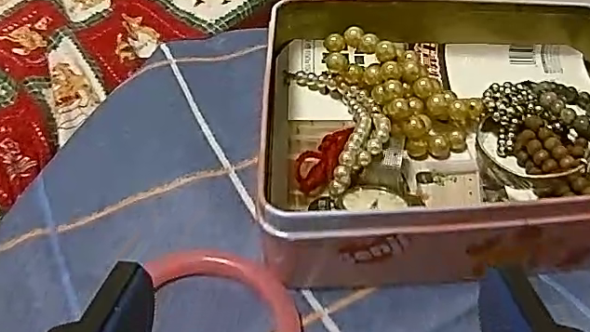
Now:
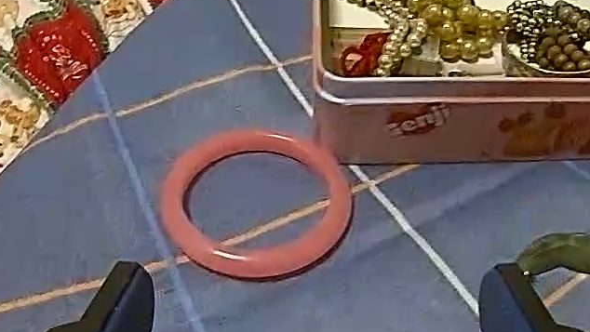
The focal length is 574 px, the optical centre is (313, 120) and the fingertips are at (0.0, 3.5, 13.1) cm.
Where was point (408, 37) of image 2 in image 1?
[369, 141]
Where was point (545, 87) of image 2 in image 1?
[517, 211]
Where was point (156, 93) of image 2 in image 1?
[100, 205]
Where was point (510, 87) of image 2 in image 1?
[478, 213]
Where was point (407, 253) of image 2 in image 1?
out of view
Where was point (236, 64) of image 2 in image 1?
[185, 169]
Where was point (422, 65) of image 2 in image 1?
[383, 172]
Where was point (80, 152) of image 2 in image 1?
[21, 275]
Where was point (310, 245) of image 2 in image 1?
out of view
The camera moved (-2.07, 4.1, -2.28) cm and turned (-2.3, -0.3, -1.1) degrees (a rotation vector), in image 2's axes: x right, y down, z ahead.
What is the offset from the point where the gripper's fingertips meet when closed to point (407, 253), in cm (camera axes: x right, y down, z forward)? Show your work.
Match in image 1: out of view, so can't triangulate
Depth: about 21.7 cm
Right of the camera = (x - centre x) * depth / focal length = (407 - 313) * 21.7 / 574 = 3.6 cm
Down from the camera = (y - centre y) * depth / focal length = (253 - 120) * 21.7 / 574 = 5.0 cm
From the fingertips = (right, down, depth) - fingertips = (3.6, 5.0, 21.7) - (0.0, 3.5, 13.1) = (3.6, 1.5, 8.6) cm
Would closing now pinch that exact spot? no
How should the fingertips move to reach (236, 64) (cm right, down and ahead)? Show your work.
Match in image 1: (185, 169)
Lens distortion: small
Without the rotation = (185, 169) rotated by (2.3, 0.3, 1.1) degrees = (188, 143)
Shift in y = 143 - 64 = 79 px
Pixels from centre = 143 - 120 = 23 px
Depth = (focal length * move down - pixels from centre * move ahead) / shift = (574 * 4.1 - 23 * (-2.28)) / 79 = (2353.4 - (-52.44)) / 79 = 2405.84 / 79 = 30.5 cm
Right of the camera = (x - centre x) * depth / focal length = (236 - 313) * 30.5 / 574 = -4.1 cm
Down from the camera = (y - centre y) * depth / focal length = (64 - 120) * 30.5 / 574 = -3.0 cm
From the fingertips = (right, down, depth) - fingertips = (-4.1, -3.0, 30.5) - (0.0, 3.5, 13.1) = (-4.1, -6.5, 17.4) cm
Would closing now pinch that exact spot? no
